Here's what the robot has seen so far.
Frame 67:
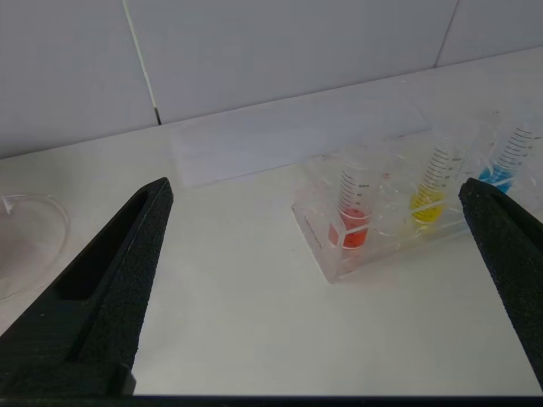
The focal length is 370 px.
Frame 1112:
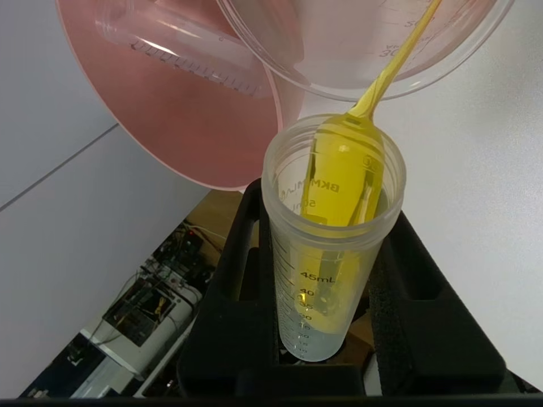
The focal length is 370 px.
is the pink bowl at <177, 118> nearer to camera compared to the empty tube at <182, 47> No.
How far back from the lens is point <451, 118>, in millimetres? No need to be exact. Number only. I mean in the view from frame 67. 448
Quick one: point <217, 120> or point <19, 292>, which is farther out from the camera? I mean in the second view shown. point <19, 292>
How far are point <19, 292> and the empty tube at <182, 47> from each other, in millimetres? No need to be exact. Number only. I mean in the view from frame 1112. 368
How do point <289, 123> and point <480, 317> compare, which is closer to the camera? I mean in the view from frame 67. point <480, 317>
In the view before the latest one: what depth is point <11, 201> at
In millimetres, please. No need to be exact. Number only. 374
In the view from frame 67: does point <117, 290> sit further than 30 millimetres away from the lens Yes.
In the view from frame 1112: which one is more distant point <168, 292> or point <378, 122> point <168, 292>
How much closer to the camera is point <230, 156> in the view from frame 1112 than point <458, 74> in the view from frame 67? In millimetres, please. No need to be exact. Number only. 258
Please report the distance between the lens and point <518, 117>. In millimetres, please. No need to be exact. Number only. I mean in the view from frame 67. 453
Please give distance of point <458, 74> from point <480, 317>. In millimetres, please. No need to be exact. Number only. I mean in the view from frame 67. 368
